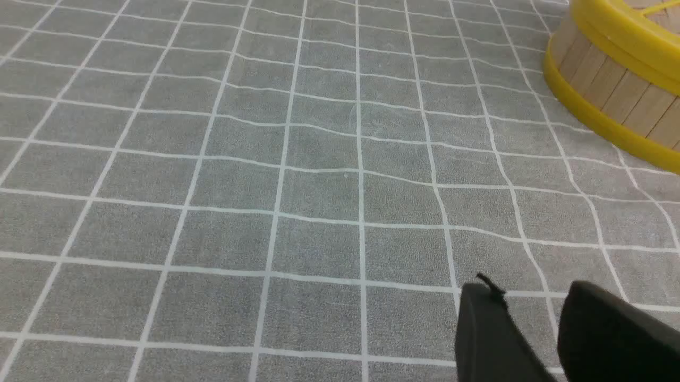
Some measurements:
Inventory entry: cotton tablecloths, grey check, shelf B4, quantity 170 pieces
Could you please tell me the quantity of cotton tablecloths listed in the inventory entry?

The entry lists 170 pieces.

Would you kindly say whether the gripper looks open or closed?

Nearly closed

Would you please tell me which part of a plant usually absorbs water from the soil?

The roots

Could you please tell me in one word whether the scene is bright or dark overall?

Bright

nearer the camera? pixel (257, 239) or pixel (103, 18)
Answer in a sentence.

Measured from the camera, the closer of pixel (257, 239) and pixel (103, 18) is pixel (257, 239).

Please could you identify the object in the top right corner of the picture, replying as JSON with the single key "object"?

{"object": "round container with a yellow rim and base and wood-like slatted sides"}

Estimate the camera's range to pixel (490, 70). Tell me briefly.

From the lens, pixel (490, 70) is about 0.411 m away.

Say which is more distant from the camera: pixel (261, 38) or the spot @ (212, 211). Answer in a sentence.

Comparing pixel (261, 38) with the spot @ (212, 211), the object at greater depth is pixel (261, 38).

